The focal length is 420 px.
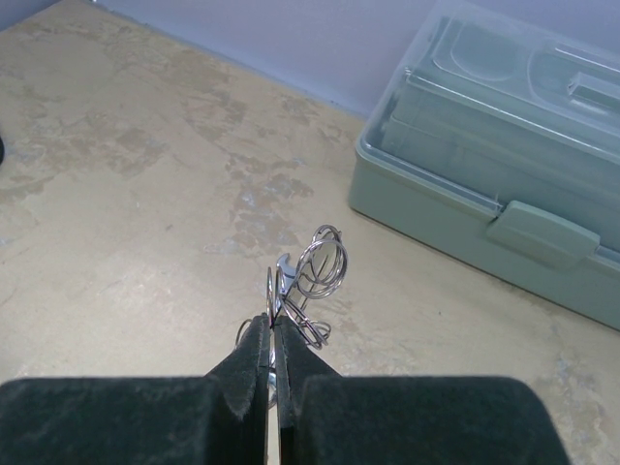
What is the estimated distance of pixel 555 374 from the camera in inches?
18.91

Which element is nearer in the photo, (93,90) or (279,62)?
(93,90)

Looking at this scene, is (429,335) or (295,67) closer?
(429,335)

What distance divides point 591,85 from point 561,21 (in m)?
0.124

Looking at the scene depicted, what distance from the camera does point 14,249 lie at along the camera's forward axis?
1.474 ft

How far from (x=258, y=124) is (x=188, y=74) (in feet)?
0.528

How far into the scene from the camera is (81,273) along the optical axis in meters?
0.448

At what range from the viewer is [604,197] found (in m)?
0.413

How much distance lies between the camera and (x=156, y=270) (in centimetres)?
46.6

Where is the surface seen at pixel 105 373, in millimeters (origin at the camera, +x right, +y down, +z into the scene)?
(-201, 138, 394)

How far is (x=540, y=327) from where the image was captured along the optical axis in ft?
1.682

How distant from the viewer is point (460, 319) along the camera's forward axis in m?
0.500

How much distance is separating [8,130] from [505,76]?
0.617 m

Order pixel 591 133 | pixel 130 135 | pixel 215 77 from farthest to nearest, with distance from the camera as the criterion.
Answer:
pixel 215 77
pixel 130 135
pixel 591 133

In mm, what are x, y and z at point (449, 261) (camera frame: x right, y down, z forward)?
(174, 36, 545)

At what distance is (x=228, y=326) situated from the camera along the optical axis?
0.444 meters

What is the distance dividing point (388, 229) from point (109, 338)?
358 millimetres

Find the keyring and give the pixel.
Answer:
[320,268]
